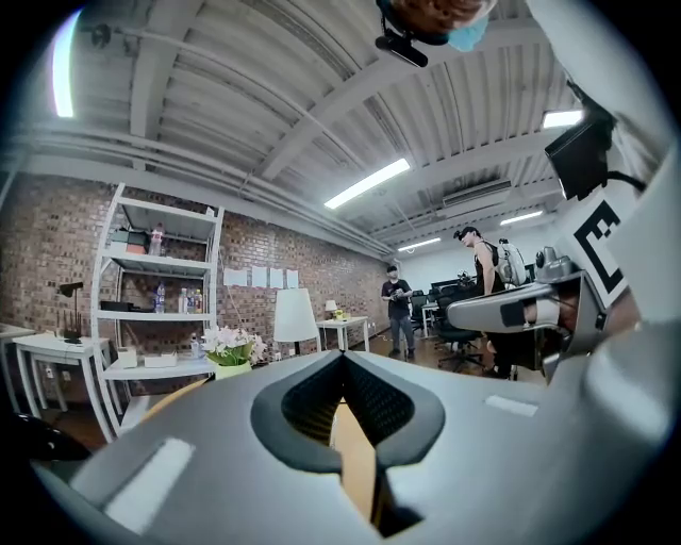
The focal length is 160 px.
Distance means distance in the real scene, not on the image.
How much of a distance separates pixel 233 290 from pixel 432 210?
400.2 cm

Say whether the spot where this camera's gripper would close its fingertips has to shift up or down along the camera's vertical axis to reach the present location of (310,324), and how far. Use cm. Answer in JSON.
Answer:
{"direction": "down", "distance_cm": 11.8}

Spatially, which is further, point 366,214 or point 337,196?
point 366,214

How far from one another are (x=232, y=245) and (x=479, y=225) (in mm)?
5858

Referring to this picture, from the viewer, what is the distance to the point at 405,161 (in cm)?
136.0

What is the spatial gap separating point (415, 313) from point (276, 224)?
4.167 meters

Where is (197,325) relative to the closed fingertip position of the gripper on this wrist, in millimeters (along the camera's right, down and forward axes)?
(-1513, 506, 1231)

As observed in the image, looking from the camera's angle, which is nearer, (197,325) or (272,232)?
(197,325)

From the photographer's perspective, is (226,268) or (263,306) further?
(263,306)

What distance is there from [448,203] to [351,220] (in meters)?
2.089

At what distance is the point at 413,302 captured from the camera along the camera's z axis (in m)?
4.380

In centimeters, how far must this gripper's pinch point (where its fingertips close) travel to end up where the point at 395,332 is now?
300.6

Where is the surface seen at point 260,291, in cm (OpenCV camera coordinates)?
(-105.0, 24.5, 201.5)

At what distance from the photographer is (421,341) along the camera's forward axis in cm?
320.0

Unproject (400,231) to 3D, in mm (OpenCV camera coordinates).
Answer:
(1573, -1055, 3887)

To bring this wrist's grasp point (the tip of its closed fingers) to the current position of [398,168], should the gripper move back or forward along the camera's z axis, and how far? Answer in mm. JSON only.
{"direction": "forward", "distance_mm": 1348}

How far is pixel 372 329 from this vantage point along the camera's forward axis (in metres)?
4.075

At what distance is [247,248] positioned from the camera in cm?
197.6

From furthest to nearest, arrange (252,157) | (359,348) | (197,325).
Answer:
1. (359,348)
2. (252,157)
3. (197,325)

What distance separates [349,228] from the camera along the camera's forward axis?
10.382ft

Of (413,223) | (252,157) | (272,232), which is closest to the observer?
(252,157)

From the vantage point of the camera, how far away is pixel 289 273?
8.031ft

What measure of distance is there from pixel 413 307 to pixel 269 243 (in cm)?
405.2

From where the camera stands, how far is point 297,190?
249.0 centimetres

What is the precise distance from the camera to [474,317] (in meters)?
0.105

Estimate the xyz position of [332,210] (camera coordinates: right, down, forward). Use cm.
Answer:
(-12.7, -124.3, 306.6)

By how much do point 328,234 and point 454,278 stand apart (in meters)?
3.882
